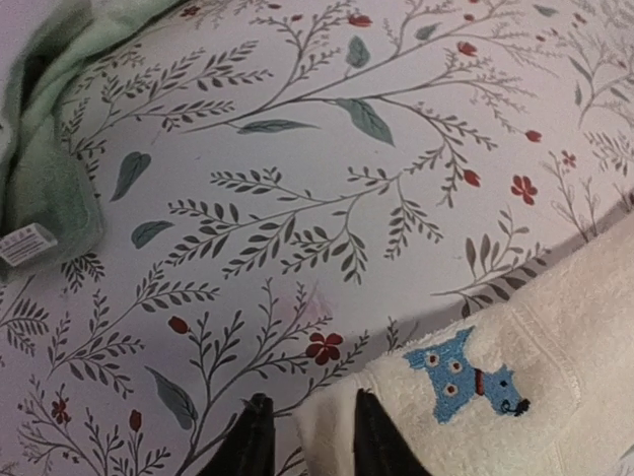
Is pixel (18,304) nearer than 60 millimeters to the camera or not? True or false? False.
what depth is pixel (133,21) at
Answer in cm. 18.1 centimeters.
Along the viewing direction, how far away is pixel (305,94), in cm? 17.8 centimeters.
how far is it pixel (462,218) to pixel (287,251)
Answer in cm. 8.2 centimeters.
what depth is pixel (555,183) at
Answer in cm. 15.8 centimeters.
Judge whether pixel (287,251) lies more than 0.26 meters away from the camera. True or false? False.
